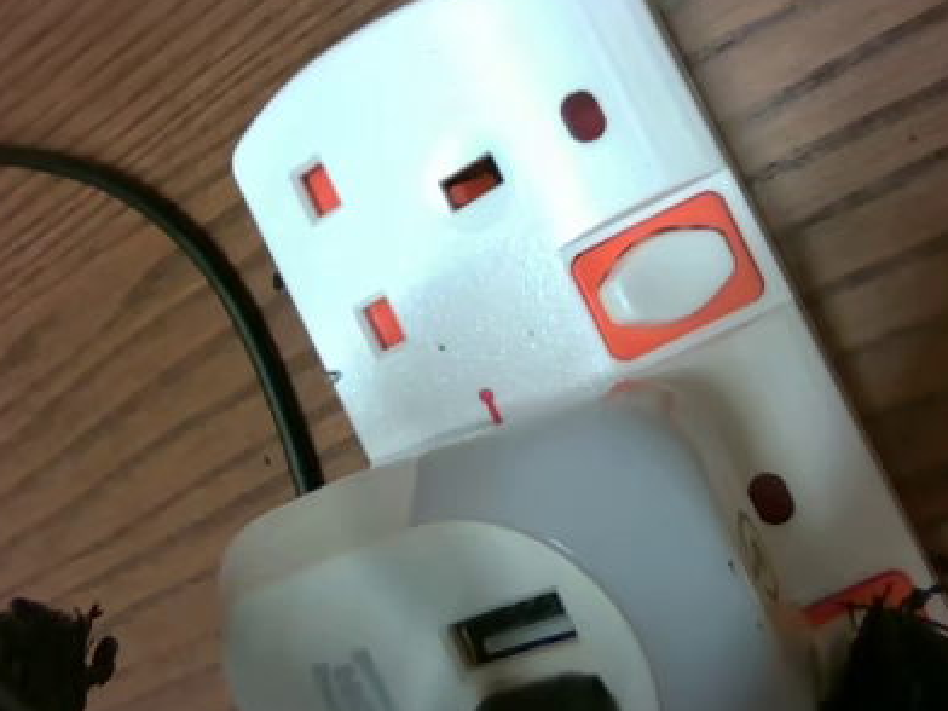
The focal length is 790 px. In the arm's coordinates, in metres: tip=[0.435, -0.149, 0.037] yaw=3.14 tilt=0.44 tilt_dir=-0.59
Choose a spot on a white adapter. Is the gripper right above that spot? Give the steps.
White adapter: at (501, 581)
Going straight down, the gripper lands at: (467, 647)
Offset right in the picture ≈ 0.008 m
Offset up in the picture ≈ 0.016 m
Picture right, in the arm's axes = (cos(yaw), sin(yaw)) = (cos(3.14), sin(3.14)) = (-1.000, 0.002)
Picture up, in the arm's axes = (-sin(yaw), cos(yaw)) = (-0.002, -1.000)
Move = offset right × picture right + offset up × picture up = 0.008 × (-1.000, 0.002) + 0.016 × (-0.002, -1.000) = (-0.008, -0.016) m
New position = tip + move = (0.435, -0.149) + (-0.008, -0.016) = (0.427, -0.165) m
Distance to move = √((-0.008)² + (-0.016)²) = 0.018 m
Lined up (within 0.02 m)? 0.018 < 0.02, so yes
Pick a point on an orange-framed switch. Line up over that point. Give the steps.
Orange-framed switch: at (663, 274)
Going straight down, the gripper lands at: (467, 647)
Offset right in the picture ≈ 0.017 m
Offset up in the picture ≈ 0.043 m
Picture right, in the arm's axes = (cos(yaw), sin(yaw)) = (cos(3.14), sin(3.14)) = (-1.000, 0.002)
Picture up, in the arm's axes = (-sin(yaw), cos(yaw)) = (-0.002, -1.000)
Move = offset right × picture right + offset up × picture up = 0.017 × (-1.000, 0.002) + 0.043 × (-0.002, -1.000) = (-0.017, -0.043) m
New position = tip + move = (0.435, -0.149) + (-0.017, -0.043) = (0.418, -0.192) m
Distance to move = √((-0.017)² + (-0.043)²) = 0.046 m
Lined up before the move (within 0.02 m)? 0.046 ≥ 0.02, so no
